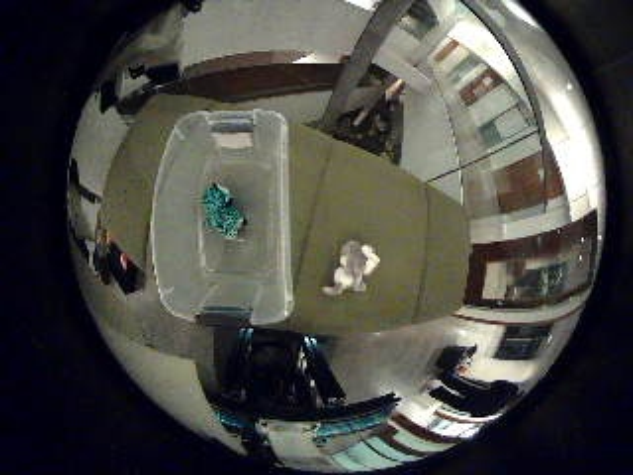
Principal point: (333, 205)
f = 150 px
Compute the depth of pixel column 362, row 238 in camera coordinates.
[1] 32 centimeters
[2] 53 centimeters
2
how far apart pixel column 416, row 189 and pixel column 323, row 105
[1] 419 centimeters
[2] 257 centimeters
1
Checking: how far is pixel column 323, row 105 from my camera right now?
[1] 181 centimeters
[2] 794 centimeters
[3] 86 centimeters
[4] 379 centimeters
4
